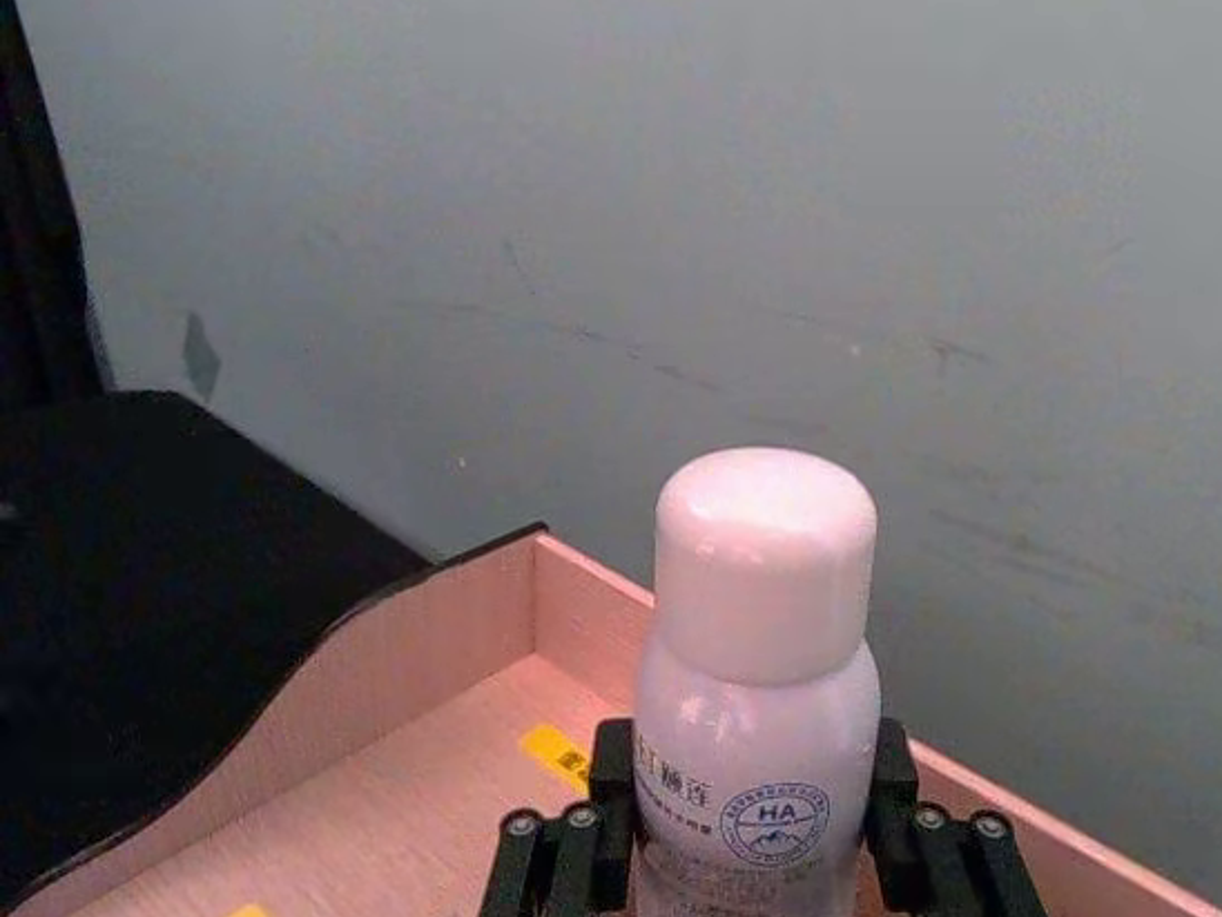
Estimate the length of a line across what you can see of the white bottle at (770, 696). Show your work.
Physical span ≈ 3.9 cm
Opposite edges: (636, 696), (879, 696)
Apparent span = 879 - 636 = 243 px
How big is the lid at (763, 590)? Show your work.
Physical span ≈ 3.5 cm
Opposite edges: (762, 684), (767, 449)
Apparent span = √((767 - 762)² + (684 - 449)²) = 235 px
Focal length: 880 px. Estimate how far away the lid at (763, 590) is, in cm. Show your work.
Depth = focal length × physical span / apparent span = 880 × 3.5 / 235 = 13.1 cm
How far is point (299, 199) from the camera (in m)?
0.535
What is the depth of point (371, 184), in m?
0.481
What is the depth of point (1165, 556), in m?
0.269
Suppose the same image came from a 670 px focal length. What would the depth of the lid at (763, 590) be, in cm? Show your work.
Depth = focal length × physical span / apparent span = 670 × 3.5 / 235 = 10.0 cm
